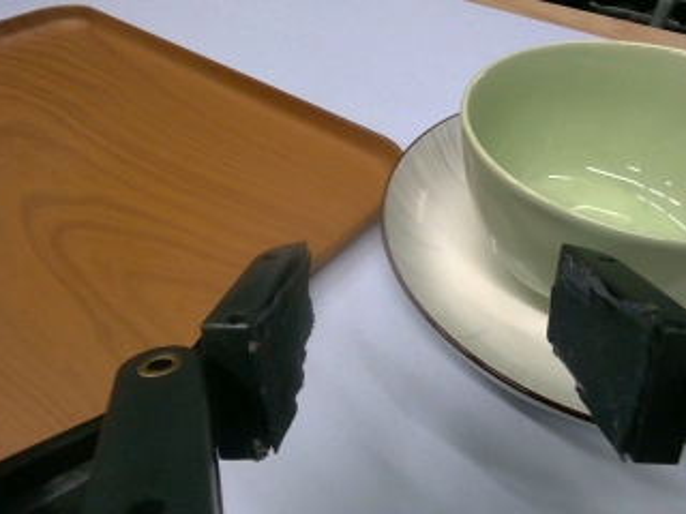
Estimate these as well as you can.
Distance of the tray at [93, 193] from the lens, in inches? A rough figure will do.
10 inches
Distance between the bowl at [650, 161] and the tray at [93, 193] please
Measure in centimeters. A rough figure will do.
27 centimeters
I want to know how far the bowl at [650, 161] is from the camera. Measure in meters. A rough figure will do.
0.19 meters
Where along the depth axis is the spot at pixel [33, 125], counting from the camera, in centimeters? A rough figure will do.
30 centimeters
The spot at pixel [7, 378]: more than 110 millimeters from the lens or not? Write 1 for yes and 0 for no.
1
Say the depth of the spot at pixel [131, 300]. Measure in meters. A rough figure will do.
0.20 meters
